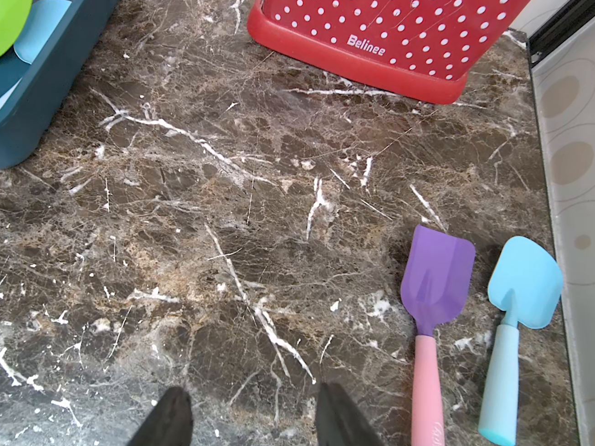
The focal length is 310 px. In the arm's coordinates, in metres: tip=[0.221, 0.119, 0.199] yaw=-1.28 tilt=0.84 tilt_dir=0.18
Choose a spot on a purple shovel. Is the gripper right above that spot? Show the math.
Purple shovel: pixel (436, 279)
Where the gripper would land: (228, 368)
Gap right in the image ~ 0.203 m
Gap up in the image ~ 0.077 m
Image right, in the arm's axes = (cos(yaw), sin(yaw)) = (cos(-1.28), sin(-1.28)) = (0.287, -0.958)
Image up, in the arm's axes = (-sin(yaw), cos(yaw)) = (0.958, 0.287)
Move = gap right * image right + gap up * image up = 0.203 * (0.287, -0.958) + 0.077 * (0.958, 0.287) = (0.132, -0.172) m
New position = tip + move = (0.221, 0.119) + (0.132, -0.172) = (0.353, -0.053) m
Length of the move = sqrt(0.132**2 + (-0.172)**2) = 0.217 m
Lined up (within 0.02 m)? 0.217 >= 0.02, so no
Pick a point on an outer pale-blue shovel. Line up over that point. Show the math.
Outer pale-blue shovel: pixel (524, 289)
Where the gripper would land: (228, 368)
Gap right in the image ~ 0.305 m
Gap up in the image ~ 0.073 m
Image right, in the arm's axes = (cos(yaw), sin(yaw)) = (cos(-1.28), sin(-1.28)) = (0.287, -0.958)
Image up, in the arm's axes = (-sin(yaw), cos(yaw)) = (0.958, 0.287)
Move = gap right * image right + gap up * image up = 0.305 * (0.287, -0.958) + 0.073 * (0.958, 0.287) = (0.157, -0.271) m
New position = tip + move = (0.221, 0.119) + (0.157, -0.271) = (0.378, -0.152) m
Length of the move = sqrt(0.157**2 + (-0.271)**2) = 0.313 m
Lined up before the move (within 0.02 m)? 0.313 >= 0.02, so no
